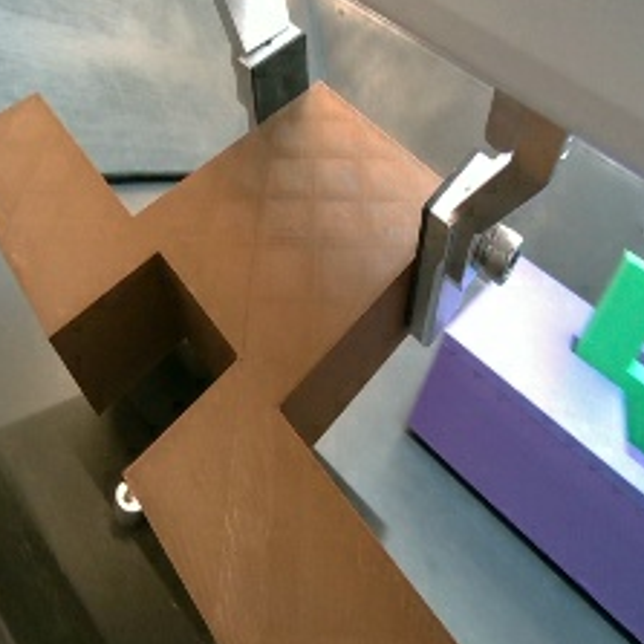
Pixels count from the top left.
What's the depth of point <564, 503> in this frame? 220mm.
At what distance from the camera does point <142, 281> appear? 121mm.
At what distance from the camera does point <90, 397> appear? 127mm.
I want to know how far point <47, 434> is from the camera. 164mm.
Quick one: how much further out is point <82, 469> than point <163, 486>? 70mm.
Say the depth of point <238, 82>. 145mm.
